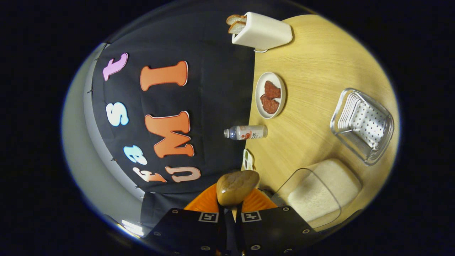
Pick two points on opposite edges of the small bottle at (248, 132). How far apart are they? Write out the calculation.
Actual size ≈ 20.0 cm
Edges: (224, 133), (267, 132)
Size in pixels = √((267 - 224)² + (133 - 132)²) = 43 px
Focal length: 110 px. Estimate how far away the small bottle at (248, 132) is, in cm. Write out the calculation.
Depth = focal length · actual size / size in pixels = 110 · 20.0 / 43 = 51.2 cm
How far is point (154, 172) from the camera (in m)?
0.868
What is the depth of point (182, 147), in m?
0.803
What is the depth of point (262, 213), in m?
0.062
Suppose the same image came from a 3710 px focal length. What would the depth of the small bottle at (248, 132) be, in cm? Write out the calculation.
Depth = focal length · actual size / size in pixels = 3710 · 20.0 / 43 = 1725.6 cm
